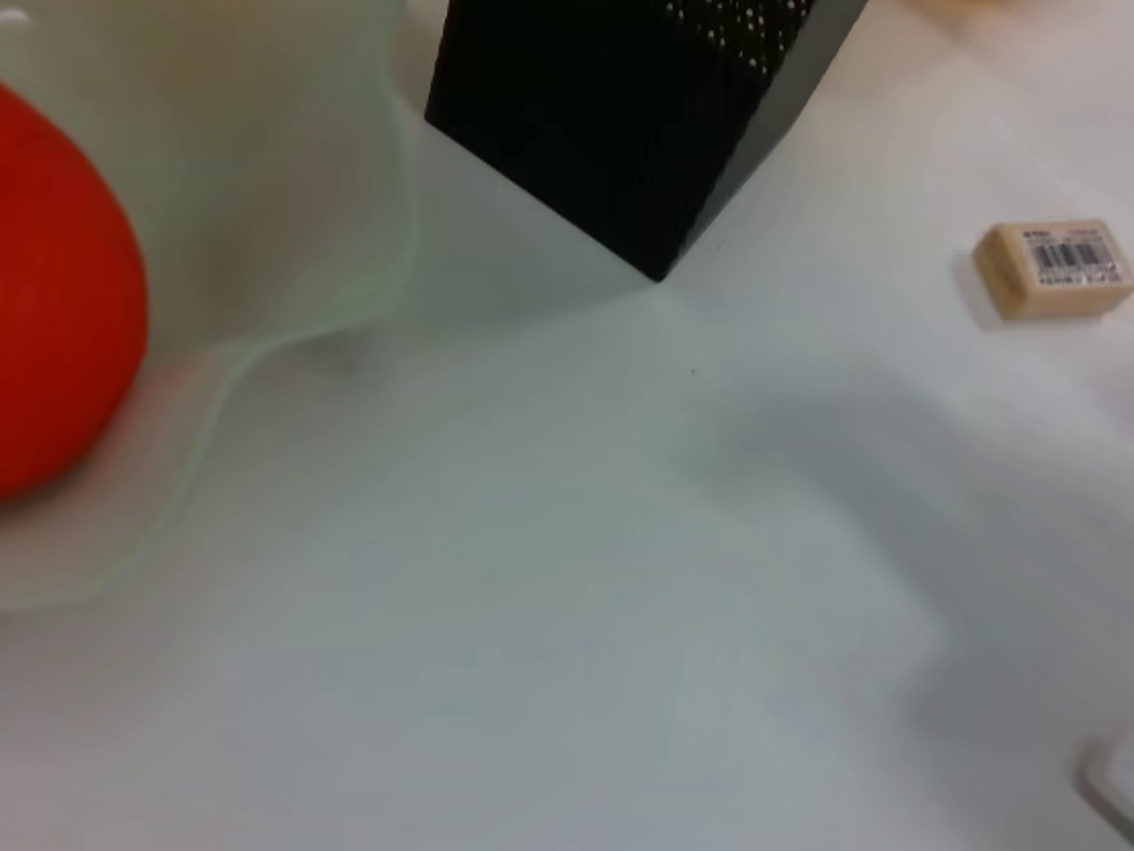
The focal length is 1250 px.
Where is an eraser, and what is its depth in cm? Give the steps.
Location: (1053, 269)
Edge pixels: (1050, 223), (1053, 321)
Span in the image = √((1053 - 1050)² + (321 - 223)²) = 98 px
Physical span ≈ 2.4 cm
Depth = focal length · physical span / span in the image = 1250 · 2.4 / 98 = 30.6 cm
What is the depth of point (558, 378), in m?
0.275
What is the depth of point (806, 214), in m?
0.311
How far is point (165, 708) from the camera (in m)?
0.226
